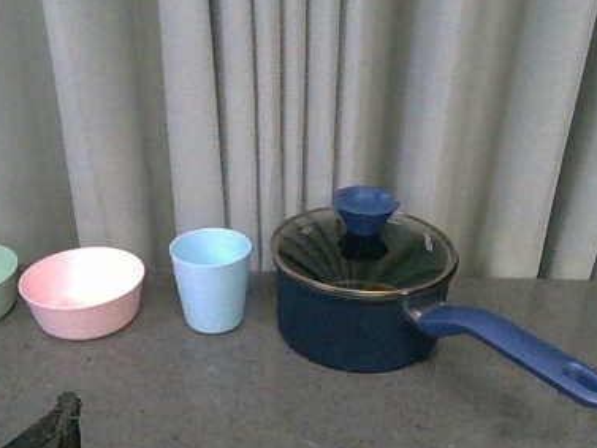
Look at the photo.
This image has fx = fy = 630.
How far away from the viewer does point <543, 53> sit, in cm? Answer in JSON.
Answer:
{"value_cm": 60.9}
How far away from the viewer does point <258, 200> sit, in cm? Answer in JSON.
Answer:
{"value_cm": 68.0}
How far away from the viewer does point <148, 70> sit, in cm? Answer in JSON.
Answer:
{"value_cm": 64.0}
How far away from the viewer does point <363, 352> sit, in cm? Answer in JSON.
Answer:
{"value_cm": 53.8}
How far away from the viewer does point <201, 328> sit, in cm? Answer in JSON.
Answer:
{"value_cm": 59.8}
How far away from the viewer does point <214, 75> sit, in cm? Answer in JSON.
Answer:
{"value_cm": 61.6}
